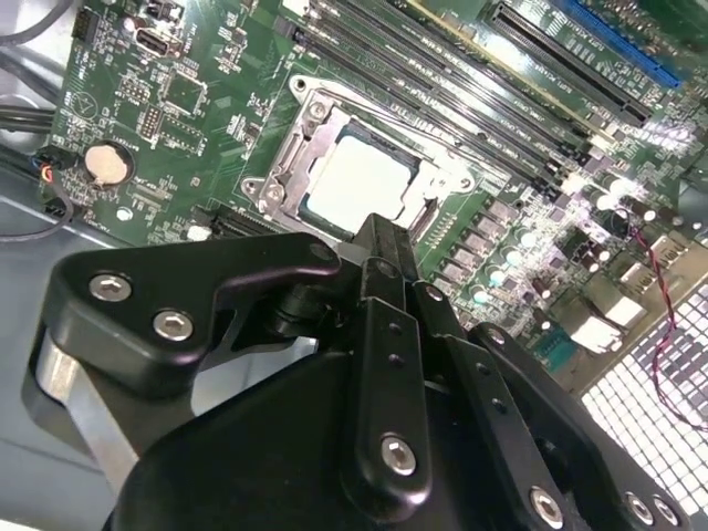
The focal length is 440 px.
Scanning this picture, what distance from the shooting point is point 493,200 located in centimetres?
22.6

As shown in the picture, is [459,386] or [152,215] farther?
[152,215]

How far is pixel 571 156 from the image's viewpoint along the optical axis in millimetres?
205

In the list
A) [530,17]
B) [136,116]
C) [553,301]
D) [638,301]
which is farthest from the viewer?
[553,301]

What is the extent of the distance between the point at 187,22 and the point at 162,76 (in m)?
0.027

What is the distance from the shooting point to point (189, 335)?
0.070 m

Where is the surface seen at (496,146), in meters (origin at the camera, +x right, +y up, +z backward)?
(0.071, 0.058, -0.216)

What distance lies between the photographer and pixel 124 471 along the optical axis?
0.203 feet

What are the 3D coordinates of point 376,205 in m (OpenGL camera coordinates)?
(0.012, 0.029, -0.222)

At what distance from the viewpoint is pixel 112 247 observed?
23.6 cm

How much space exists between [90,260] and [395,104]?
16.5cm

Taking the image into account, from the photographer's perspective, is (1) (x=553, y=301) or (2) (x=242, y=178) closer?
(2) (x=242, y=178)

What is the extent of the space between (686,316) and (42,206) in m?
0.330

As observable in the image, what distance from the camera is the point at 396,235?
15.4cm

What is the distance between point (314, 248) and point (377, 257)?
2.2cm

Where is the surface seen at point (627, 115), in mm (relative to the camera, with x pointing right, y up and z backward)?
(129, 69, -202)

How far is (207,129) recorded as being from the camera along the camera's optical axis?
0.213 m

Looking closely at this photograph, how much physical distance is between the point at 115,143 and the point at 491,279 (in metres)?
0.208

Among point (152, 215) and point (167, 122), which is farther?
point (152, 215)

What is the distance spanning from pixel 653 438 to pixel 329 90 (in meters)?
0.220

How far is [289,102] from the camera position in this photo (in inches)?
8.15

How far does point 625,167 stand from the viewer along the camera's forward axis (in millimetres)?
222

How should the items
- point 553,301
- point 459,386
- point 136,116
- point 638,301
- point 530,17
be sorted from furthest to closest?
point 553,301, point 638,301, point 136,116, point 530,17, point 459,386
